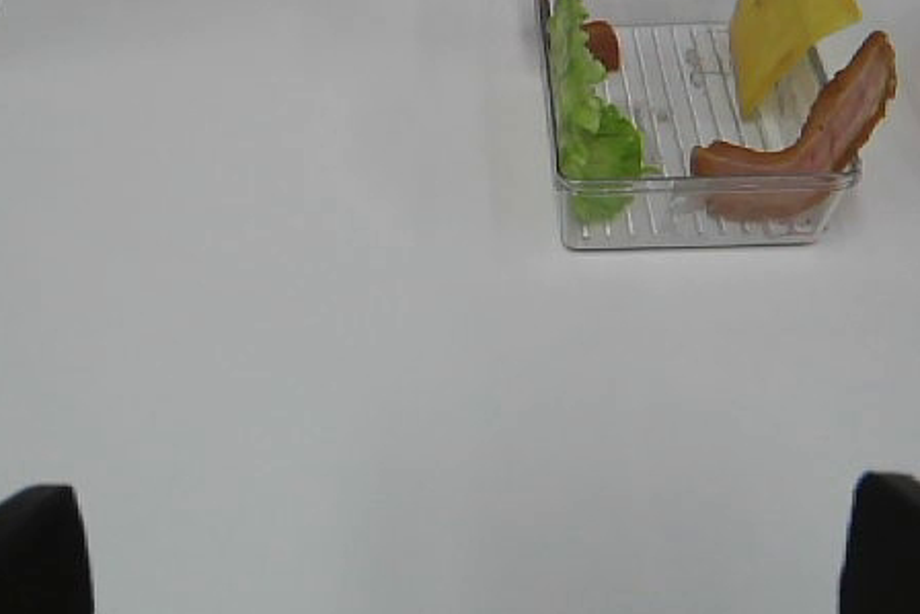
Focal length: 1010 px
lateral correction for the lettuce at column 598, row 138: right
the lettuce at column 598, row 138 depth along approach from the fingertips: 36.8 centimeters
